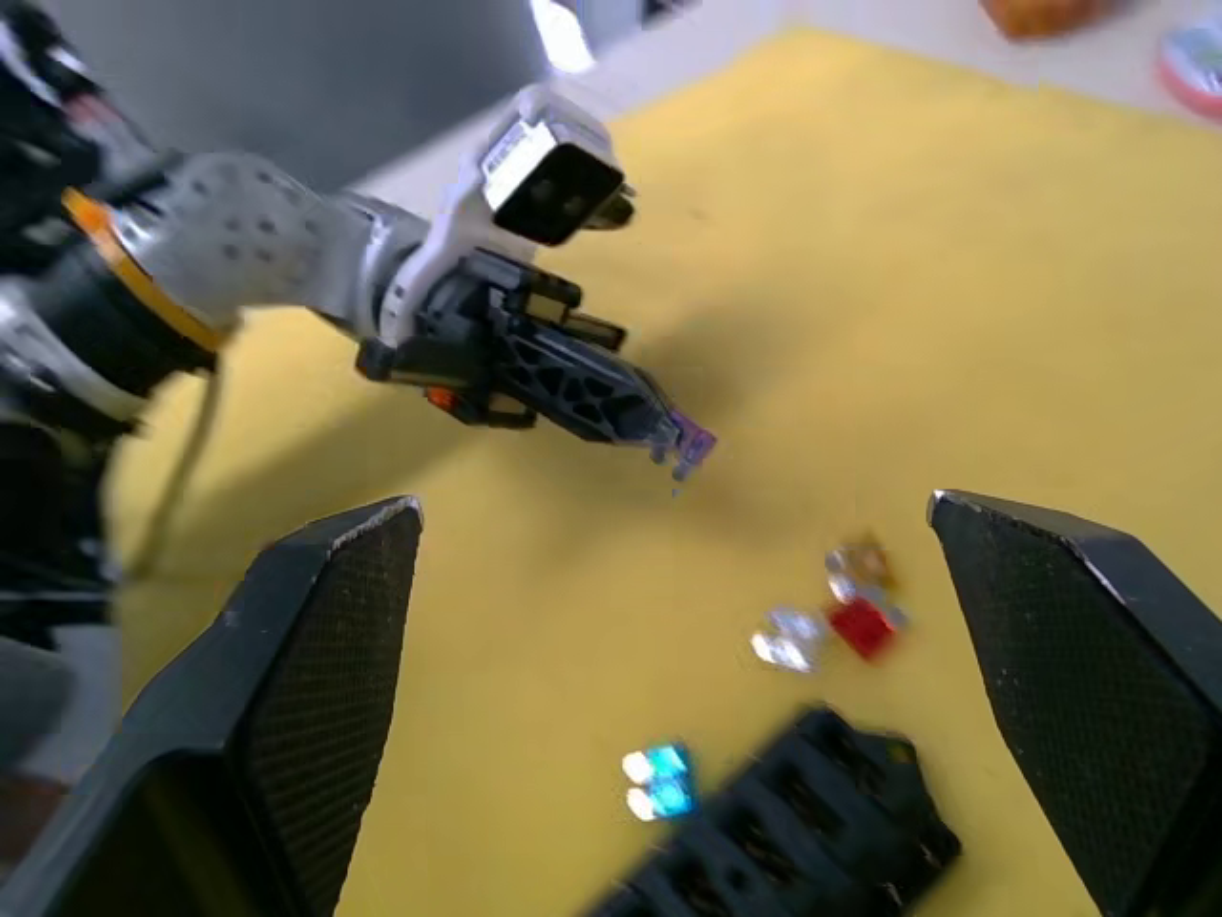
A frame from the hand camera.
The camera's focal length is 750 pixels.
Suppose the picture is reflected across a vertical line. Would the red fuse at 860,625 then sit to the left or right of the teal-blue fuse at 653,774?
Left
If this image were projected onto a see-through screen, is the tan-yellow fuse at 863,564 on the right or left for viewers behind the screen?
Left
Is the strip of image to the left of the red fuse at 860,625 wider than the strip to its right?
Yes
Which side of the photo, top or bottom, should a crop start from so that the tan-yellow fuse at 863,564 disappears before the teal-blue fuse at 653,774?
Top
